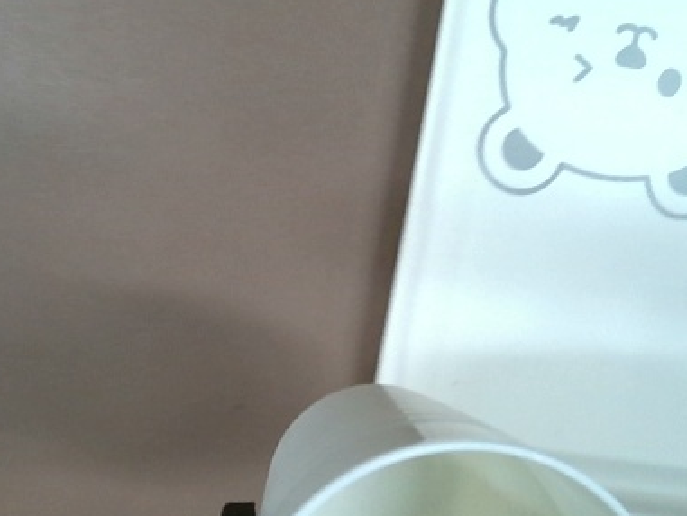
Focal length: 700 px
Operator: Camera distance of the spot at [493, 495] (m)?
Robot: It's roughly 0.191m from the lens.
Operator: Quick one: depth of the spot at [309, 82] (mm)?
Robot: About 250mm.
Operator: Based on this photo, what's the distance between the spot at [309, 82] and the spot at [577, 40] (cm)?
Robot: About 9.4cm apart.
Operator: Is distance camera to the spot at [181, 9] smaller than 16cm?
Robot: nope
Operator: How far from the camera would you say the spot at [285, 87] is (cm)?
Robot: It's 25.0cm away.
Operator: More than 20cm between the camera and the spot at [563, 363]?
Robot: yep
